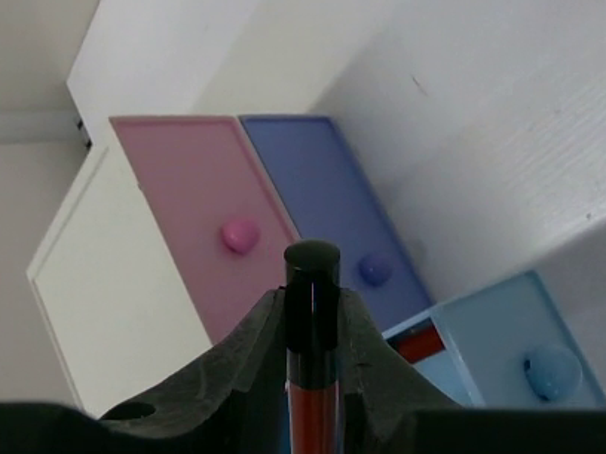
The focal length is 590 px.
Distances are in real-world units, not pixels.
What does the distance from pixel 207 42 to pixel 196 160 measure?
0.22m

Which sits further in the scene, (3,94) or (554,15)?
(3,94)

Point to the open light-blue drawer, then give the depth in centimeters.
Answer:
[516, 341], 19.7 centimeters

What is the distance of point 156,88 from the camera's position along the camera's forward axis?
55.4 cm

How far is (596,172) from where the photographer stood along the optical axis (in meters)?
0.28

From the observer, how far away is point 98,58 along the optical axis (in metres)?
0.62

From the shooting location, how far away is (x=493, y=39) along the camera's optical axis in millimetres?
309

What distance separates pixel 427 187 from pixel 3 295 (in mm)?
452

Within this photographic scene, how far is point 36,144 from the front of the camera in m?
0.70

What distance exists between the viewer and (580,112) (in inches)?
11.09

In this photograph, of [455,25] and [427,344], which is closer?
[427,344]

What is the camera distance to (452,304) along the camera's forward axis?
0.18 m

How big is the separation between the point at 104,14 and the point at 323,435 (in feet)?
1.83

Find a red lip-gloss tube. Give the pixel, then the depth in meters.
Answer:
(312, 431), 0.160 meters

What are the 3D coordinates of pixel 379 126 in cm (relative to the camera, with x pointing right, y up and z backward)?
(4.9, 6.4, -37.4)

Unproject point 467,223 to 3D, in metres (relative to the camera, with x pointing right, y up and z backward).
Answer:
(0.096, 0.002, -0.337)

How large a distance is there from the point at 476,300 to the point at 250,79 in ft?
1.03

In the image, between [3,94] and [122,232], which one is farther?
[3,94]

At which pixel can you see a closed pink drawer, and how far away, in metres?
(204,215), 0.293 metres

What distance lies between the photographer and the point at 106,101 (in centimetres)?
62.8

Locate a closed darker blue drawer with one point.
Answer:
(330, 201)
